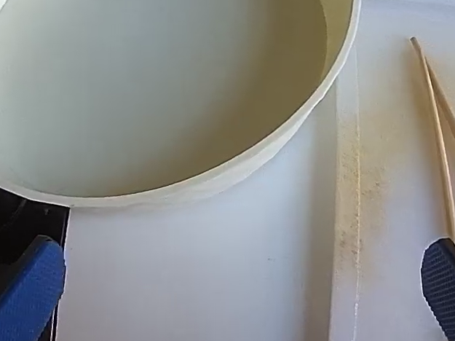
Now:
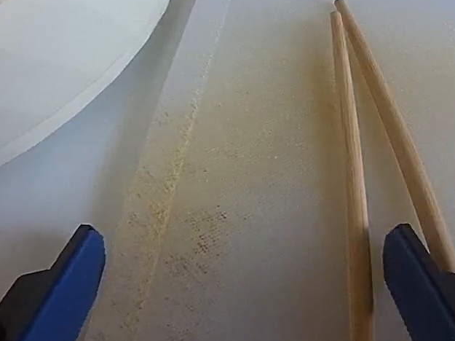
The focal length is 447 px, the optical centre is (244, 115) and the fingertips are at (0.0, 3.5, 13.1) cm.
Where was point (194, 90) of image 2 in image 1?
[353, 106]
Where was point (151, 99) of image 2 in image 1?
[331, 110]
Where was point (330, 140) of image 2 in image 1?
[424, 127]
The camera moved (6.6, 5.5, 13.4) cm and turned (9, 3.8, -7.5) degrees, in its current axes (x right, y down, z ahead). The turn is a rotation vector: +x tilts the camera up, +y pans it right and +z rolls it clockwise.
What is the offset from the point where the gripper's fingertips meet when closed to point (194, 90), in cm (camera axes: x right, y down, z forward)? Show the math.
In image 1: (353, 106)
Lens distortion: small
Without the rotation = (353, 106) rotated by (-9, -3.8, 7.5) degrees = (319, 188)
Disparity in x = 319 − 194 = 125 px
Pixels from centre = 319 − 244 = 75 px
Depth = (focal length × move right − pixels from centre × move ahead) ÷ disparity = (447 × 6.6 − 75 × 13.4) ÷ 125 = (2950.2 − 1005) ÷ 125 = 1945.2 ÷ 125 = 15.6 cm
Right of the camera = (x − centre x) × depth ÷ focal length = (194 − 244) × 15.6 ÷ 447 = -1.7 cm
Down from the camera = (y − centre y) × depth ÷ focal length = (90 − 115) × 15.6 ÷ 447 = -0.9 cm
Offset = (right, down, depth) − fingertips = (-1.7, -0.9, 15.6) − (0.0, 3.5, 13.1) = (-1.7, -4.4, 2.5) cm
If I closed now, would that point be between the fingertips? no
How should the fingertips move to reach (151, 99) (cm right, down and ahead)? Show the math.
In image 1: (331, 110)
Lens distortion: small
Without the rotation = (331, 110) rotated by (-9, -3.8, 7.5) degrees = (297, 190)
Disparity in x = 297 − 151 = 146 px
Pixels from centre = 297 − 244 = 53 px
Depth = (focal length × move right − pixels from centre × move ahead) ÷ disparity = (447 × 6.6 − 53 × 13.4) ÷ 146 = (2950.2 − 710.2) ÷ 146 = 2240 ÷ 146 = 15.3 cm
Right of the camera = (x − centre x) × depth ÷ focal length = (151 − 244) × 15.3 ÷ 447 = -3.2 cm
Down from the camera = (y − centre y) × depth ÷ focal length = (99 − 115) × 15.3 ÷ 447 = -0.5 cm
Offset = (right, down, depth) − fingertips = (-3.2, -0.5, 15.3) − (0.0, 3.5, 13.1) = (-3.2, -4.0, 2.2) cm
If I closed now, would that point be between the fingertips? no
